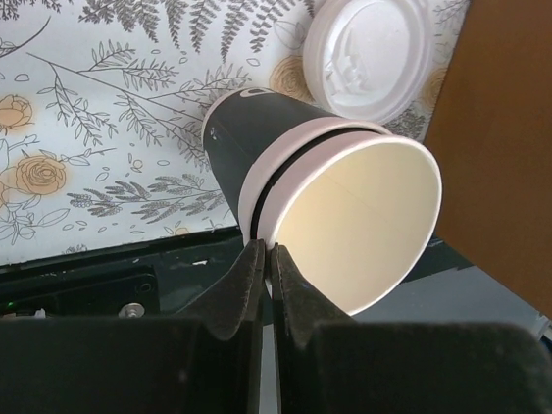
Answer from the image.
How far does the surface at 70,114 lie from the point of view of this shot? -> About 21.8 centimetres.
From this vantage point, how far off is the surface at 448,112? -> Maybe 33.4 centimetres.
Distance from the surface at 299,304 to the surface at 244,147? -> approx 10.0 centimetres
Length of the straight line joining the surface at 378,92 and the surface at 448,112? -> About 9.2 centimetres.
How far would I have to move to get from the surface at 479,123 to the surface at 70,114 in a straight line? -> approx 30.0 centimetres
